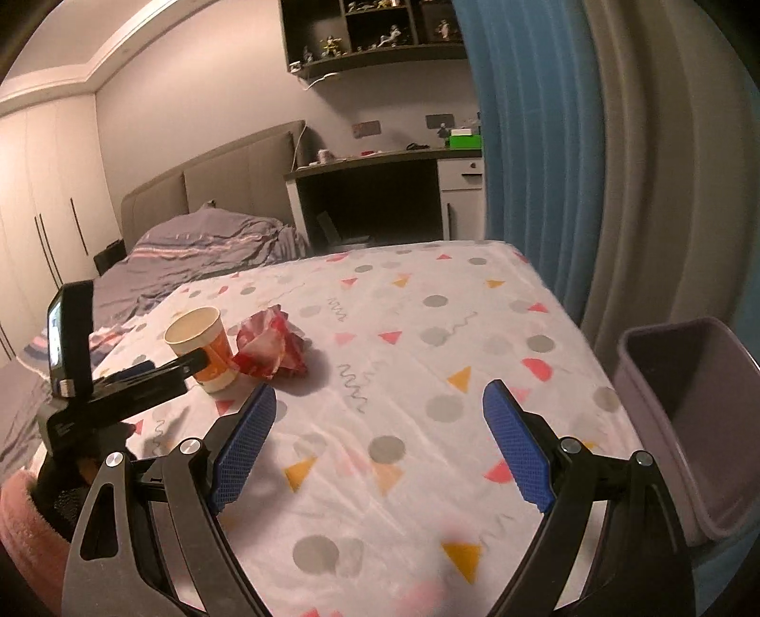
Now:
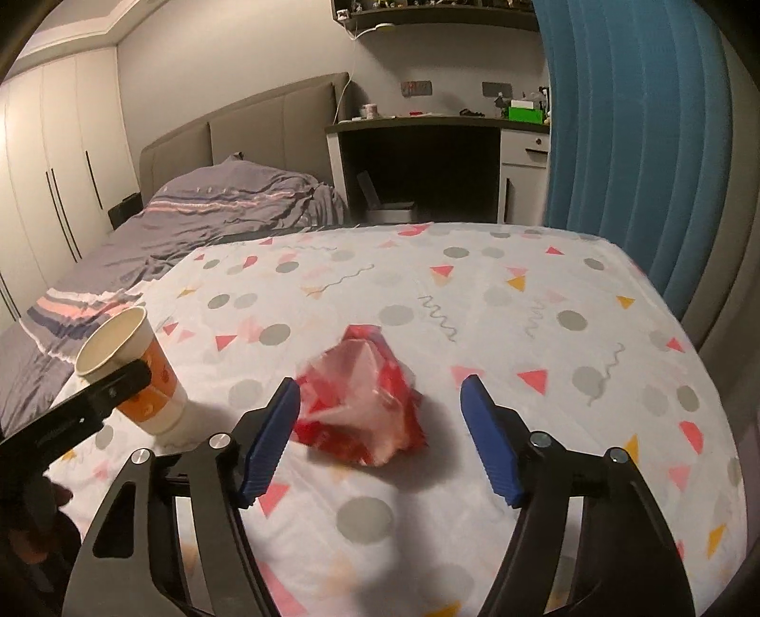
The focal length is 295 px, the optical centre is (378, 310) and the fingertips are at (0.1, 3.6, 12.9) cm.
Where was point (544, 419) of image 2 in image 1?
[390, 358]
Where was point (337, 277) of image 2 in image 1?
[278, 293]
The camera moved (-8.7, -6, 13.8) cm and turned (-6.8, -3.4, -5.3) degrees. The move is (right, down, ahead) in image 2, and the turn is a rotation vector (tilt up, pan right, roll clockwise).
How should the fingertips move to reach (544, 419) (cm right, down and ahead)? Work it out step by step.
Same point in image 1: (390, 358)
Lens distortion: too large to triangulate
Estimated depth ≈ 17.0 cm
Right of the camera ≈ 11.5 cm
Down from the camera ≈ 7.6 cm
From the fingertips = (right, down, depth) − fingertips = (11.5, 7.6, 17.0) − (0.1, 3.6, 12.9) = (11.4, 4.0, 4.1) cm
Would closing now pinch that exact spot? no
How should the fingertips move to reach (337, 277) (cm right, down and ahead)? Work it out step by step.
Same point in image 1: (278, 293)
Lens distortion: too large to triangulate
Estimated depth ≈ 34.2 cm
Right of the camera ≈ -4.9 cm
Down from the camera ≈ -3.9 cm
From the fingertips = (right, down, depth) − fingertips = (-4.9, -3.9, 34.2) − (0.1, 3.6, 12.9) = (-5.0, -7.5, 21.3) cm
Would closing now pinch that exact spot? no
